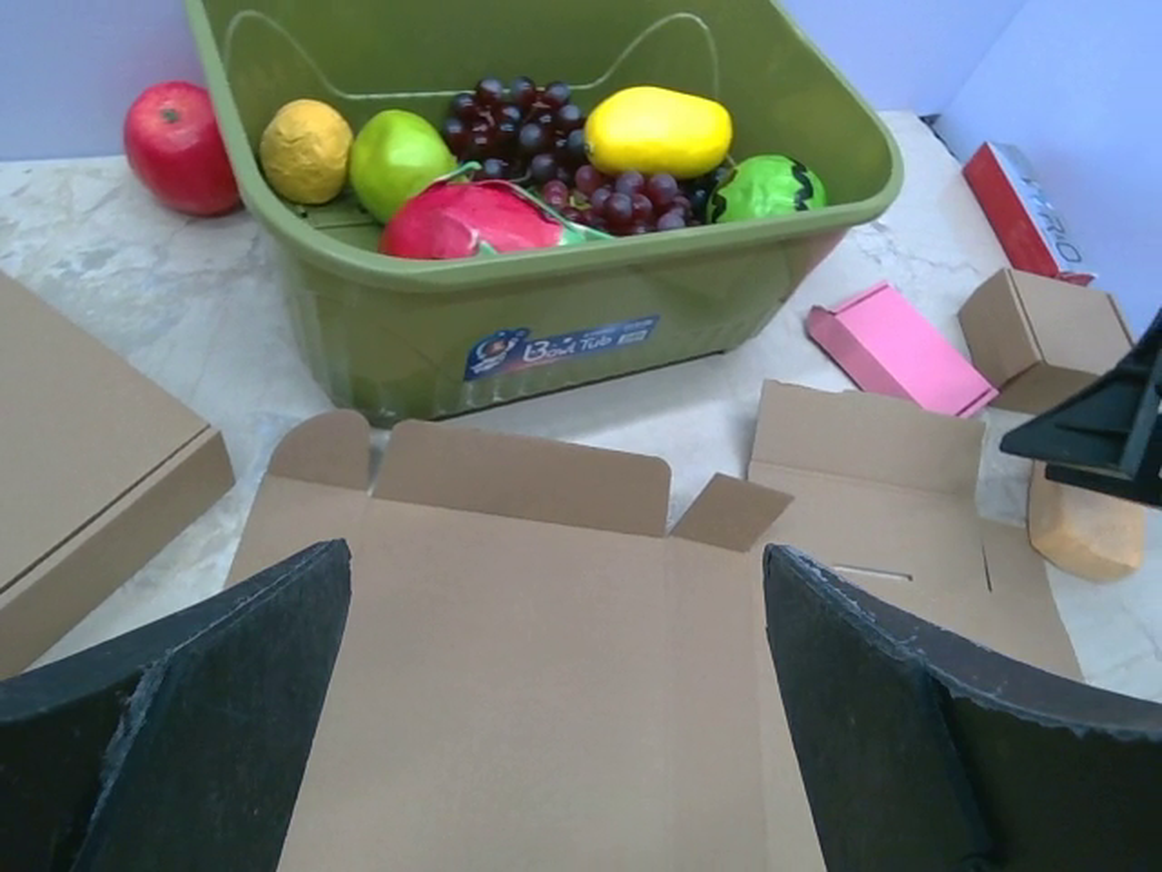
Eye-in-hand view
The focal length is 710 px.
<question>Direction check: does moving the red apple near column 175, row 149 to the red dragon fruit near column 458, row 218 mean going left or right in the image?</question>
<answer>right</answer>
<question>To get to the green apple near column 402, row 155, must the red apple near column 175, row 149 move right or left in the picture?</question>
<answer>right</answer>
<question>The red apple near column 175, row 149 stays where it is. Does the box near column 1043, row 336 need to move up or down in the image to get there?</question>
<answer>up</answer>
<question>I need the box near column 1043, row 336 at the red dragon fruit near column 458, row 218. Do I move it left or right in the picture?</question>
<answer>left</answer>
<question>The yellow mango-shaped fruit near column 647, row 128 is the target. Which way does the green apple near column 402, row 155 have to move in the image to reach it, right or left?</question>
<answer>right</answer>
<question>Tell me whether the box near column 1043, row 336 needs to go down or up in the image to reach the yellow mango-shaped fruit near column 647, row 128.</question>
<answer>up</answer>
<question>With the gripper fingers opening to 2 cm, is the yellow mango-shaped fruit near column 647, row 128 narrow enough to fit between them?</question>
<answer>No.</answer>
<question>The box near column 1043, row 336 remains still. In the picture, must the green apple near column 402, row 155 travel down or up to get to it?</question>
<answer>down</answer>
